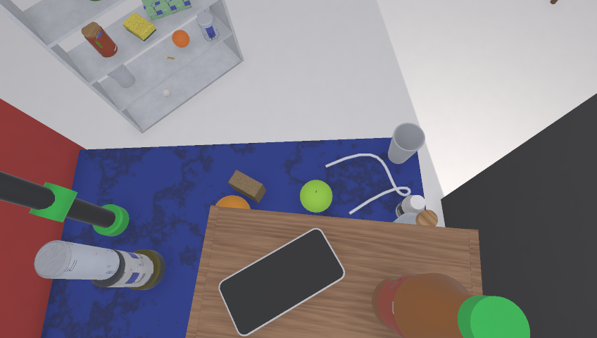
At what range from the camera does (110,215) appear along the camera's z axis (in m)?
0.74

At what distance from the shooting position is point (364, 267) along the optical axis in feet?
1.34

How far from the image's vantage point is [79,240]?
30.62 inches

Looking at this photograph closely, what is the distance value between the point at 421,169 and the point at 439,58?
24.76 inches

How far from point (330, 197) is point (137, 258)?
41.0 centimetres

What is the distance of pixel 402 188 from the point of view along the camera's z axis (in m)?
0.78

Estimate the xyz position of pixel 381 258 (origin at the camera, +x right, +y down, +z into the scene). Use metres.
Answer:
(0.102, 0.109, 0.411)

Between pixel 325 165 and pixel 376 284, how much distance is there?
1.409 ft

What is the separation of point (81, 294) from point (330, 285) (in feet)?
2.08

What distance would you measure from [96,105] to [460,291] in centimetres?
196.0

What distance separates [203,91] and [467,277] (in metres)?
1.61

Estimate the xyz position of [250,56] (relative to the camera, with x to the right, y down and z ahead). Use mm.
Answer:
(-260, -606, 1805)

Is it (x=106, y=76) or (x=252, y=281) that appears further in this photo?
(x=106, y=76)

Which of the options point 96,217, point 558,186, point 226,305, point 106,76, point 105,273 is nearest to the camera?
point 226,305

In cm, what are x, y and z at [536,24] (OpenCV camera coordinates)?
(126.7, -76.8, 178.4)

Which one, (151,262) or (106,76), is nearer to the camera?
(151,262)

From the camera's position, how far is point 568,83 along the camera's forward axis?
1.66 m

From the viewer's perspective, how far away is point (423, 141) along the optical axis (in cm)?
70.6

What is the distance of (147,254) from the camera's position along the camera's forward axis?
725 millimetres

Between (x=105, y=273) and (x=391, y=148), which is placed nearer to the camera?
(x=105, y=273)

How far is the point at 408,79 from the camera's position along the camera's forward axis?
5.614 feet

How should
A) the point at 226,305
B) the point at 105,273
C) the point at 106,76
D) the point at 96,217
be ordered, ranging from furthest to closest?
the point at 106,76 → the point at 96,217 → the point at 105,273 → the point at 226,305

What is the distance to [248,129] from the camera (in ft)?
5.45
